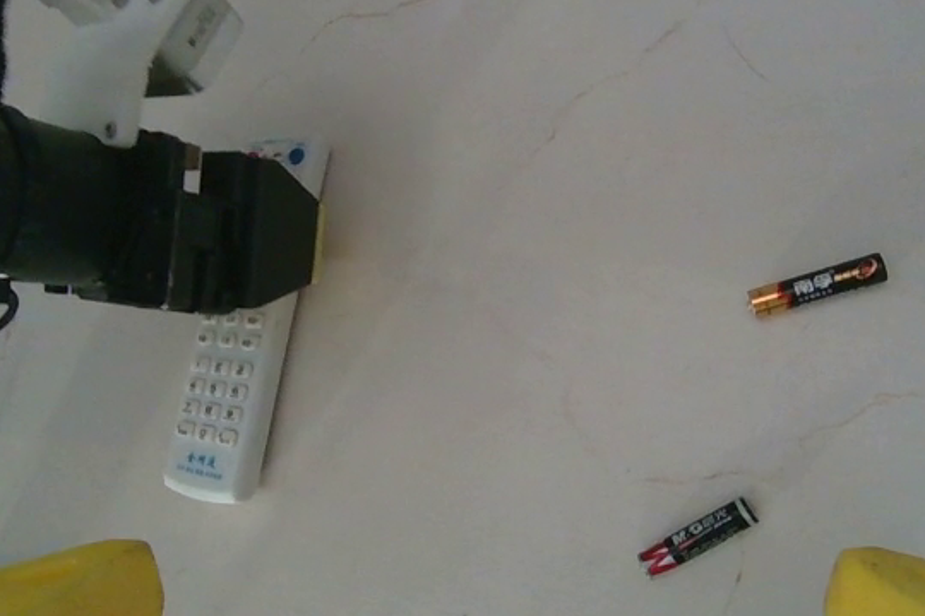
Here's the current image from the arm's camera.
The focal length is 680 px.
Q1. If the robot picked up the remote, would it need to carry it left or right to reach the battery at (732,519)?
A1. right

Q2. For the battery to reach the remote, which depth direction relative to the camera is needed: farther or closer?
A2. farther

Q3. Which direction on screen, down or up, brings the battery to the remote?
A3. up

